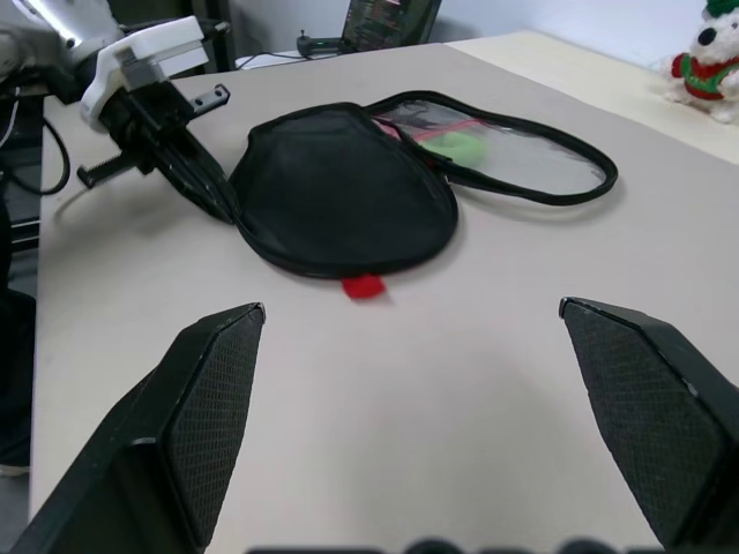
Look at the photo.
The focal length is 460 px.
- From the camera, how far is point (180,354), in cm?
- The range from the camera to point (180,354) is 7.3 cm.
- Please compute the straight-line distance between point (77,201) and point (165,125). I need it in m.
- The direct distance between point (77,201) and point (165,125) works out to 0.113 m.
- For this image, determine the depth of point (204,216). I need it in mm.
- Along the camera's viewing axis, point (204,216) is 343 mm out.
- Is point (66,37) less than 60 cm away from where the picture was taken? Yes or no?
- yes
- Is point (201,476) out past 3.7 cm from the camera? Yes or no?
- yes
